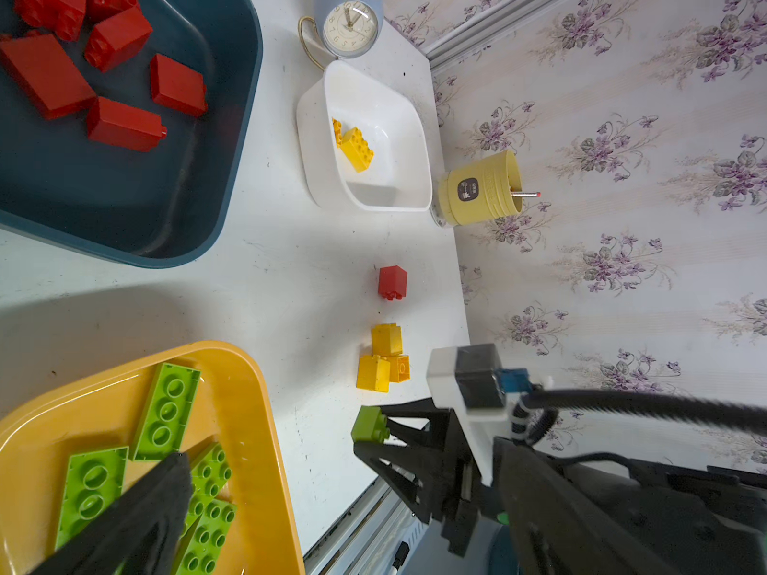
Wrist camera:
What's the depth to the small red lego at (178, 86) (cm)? It's 27.1 cm away.
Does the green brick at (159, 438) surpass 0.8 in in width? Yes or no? yes
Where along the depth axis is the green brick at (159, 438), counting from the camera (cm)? Roughly 24.2 cm from the viewpoint.
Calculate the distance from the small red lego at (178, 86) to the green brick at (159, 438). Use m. Roughly 0.264 m in a straight line.
